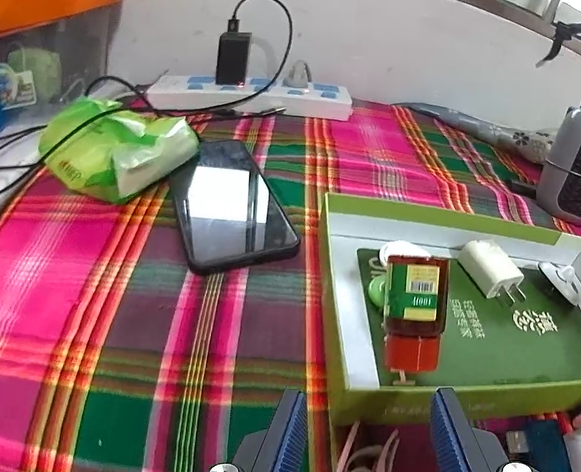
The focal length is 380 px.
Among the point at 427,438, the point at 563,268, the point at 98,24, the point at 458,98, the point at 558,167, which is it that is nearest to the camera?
the point at 427,438

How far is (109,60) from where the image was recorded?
53.8 centimetres

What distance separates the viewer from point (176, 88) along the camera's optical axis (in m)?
0.436

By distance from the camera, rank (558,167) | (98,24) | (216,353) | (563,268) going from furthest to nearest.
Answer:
(98,24), (558,167), (563,268), (216,353)

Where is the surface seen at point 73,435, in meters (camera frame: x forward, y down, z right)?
(0.144, 0.086, -0.109)

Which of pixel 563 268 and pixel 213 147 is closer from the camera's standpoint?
pixel 563 268

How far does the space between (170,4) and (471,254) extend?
0.545 metres

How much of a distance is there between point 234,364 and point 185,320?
4.0 centimetres

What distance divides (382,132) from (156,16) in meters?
0.395

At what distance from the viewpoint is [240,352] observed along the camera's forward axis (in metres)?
0.190

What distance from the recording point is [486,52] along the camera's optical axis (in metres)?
0.495

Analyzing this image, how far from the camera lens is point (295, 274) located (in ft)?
0.785

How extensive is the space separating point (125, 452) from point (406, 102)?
0.576 m

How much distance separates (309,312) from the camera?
0.707 feet

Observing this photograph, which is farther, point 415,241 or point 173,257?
point 415,241

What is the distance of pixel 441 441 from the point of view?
0.087 m

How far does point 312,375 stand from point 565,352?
0.176m

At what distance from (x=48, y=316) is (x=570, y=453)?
11.87 inches

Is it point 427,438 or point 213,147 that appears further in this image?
point 213,147

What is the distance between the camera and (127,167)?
0.258 meters

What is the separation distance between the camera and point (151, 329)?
197mm

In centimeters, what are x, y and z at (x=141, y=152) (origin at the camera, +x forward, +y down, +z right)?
(26.3, -6.3, -11.0)

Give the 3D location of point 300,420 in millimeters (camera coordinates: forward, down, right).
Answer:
(103, 53, 2)
